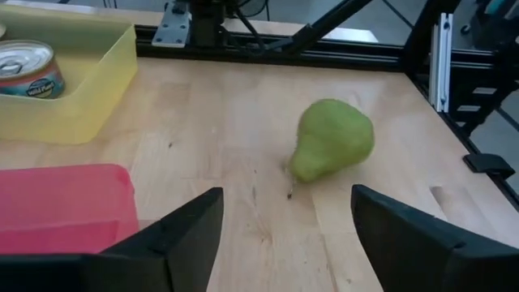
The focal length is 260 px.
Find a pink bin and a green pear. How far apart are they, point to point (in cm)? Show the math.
Pink bin: at (69, 213), depth ≈ 21.6 cm
Green pear: at (336, 135), depth ≈ 25.9 cm
Gap across the image ≈ 24.3 cm
Depth gap = 25.9 - 21.6 = 4.3 cm
Distance = √(gap across the image² + depth gap²) = √(24.3² + 4.3²) = 24.7 cm
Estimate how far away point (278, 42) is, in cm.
43.7
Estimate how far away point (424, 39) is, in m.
0.431
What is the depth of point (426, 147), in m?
0.343
